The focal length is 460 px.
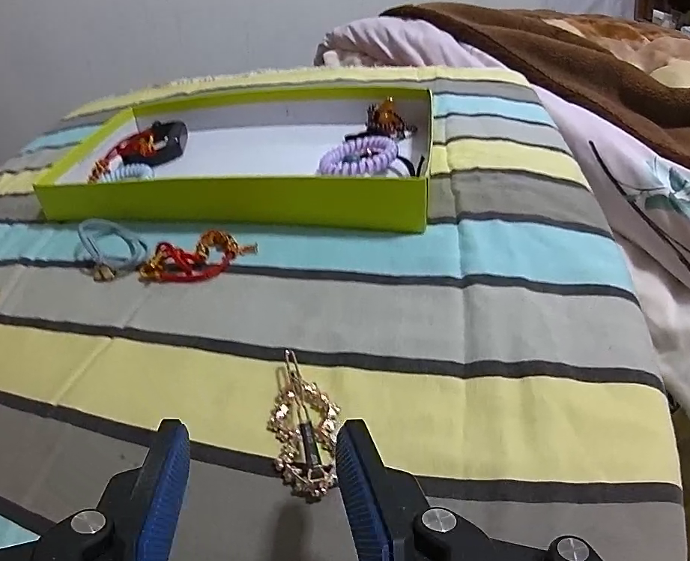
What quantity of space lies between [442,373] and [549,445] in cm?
5.3

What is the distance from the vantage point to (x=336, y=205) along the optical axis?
248mm

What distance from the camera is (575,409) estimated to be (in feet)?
0.53

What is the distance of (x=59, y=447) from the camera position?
157 mm

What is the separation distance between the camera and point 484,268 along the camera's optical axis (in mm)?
224

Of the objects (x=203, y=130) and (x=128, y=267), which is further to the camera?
(x=203, y=130)

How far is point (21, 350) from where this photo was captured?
0.662 ft

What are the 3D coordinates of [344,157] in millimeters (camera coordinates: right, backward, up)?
(1, -312, 85)

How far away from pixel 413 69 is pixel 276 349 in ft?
1.31

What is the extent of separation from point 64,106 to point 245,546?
4.777 ft

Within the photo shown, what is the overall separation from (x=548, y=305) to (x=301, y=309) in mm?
118

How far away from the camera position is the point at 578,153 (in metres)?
0.43

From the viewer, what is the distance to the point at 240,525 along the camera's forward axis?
0.14m

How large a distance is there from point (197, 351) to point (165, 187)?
115 mm

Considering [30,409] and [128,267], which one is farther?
[128,267]

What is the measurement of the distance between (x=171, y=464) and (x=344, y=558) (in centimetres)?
7.1

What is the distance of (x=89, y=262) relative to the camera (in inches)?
10.08

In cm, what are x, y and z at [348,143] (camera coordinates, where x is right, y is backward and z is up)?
(0.5, -31.5, 9.6)

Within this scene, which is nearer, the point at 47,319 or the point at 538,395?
the point at 538,395

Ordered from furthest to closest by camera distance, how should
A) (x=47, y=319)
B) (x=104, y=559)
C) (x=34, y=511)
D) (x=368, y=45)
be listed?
(x=368, y=45)
(x=47, y=319)
(x=34, y=511)
(x=104, y=559)

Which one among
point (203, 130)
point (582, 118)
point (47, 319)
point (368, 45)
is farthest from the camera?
point (368, 45)

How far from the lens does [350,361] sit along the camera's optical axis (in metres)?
0.19

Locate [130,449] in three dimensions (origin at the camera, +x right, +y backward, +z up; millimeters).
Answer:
(-83, -158, -66)
